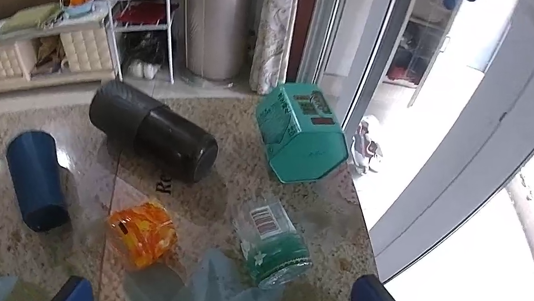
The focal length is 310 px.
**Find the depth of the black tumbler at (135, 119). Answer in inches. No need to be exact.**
14 in

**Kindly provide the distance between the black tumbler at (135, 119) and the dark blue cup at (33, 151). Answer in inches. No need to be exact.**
5 in

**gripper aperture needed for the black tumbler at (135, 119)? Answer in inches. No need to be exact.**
3 in

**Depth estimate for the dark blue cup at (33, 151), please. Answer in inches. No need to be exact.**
13 in

